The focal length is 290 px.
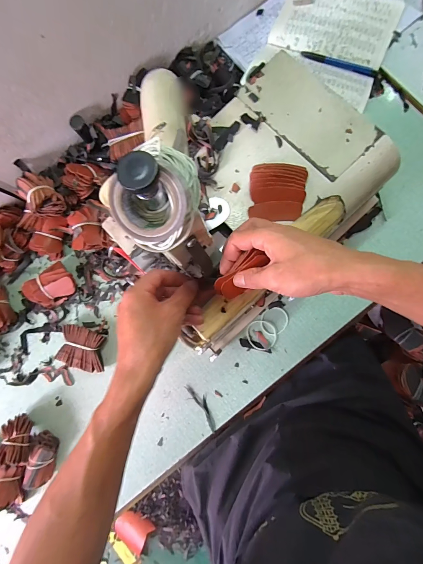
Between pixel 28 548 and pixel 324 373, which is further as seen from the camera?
pixel 324 373

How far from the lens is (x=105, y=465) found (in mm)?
261

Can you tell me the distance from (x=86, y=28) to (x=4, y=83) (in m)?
0.128

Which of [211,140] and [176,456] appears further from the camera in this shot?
[176,456]

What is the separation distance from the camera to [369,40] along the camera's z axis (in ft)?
1.641

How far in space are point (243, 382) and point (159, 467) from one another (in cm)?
20.0

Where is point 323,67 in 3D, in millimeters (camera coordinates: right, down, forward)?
(198, -380, 510)

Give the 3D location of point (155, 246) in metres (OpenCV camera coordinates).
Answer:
(-0.042, -0.026, 0.216)

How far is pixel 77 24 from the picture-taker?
1.208ft

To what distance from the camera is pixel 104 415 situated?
0.262 metres

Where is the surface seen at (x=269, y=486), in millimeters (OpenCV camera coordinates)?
(76, 268, 378)

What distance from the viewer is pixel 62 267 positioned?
522 mm

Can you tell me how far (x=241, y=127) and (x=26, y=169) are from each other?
0.367 m

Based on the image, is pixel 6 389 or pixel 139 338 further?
pixel 6 389

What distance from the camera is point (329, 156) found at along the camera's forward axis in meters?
0.368

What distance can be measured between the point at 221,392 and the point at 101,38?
21.93 inches

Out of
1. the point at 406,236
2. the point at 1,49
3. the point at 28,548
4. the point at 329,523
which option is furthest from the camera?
the point at 406,236

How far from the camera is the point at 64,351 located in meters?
0.490

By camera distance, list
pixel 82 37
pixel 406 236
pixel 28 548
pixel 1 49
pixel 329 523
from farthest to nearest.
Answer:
pixel 406 236 > pixel 82 37 > pixel 1 49 > pixel 329 523 > pixel 28 548

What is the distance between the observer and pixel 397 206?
0.489m

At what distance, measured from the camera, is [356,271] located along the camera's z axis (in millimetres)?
241

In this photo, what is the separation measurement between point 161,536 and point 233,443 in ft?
3.365

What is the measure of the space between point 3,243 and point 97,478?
43.8cm
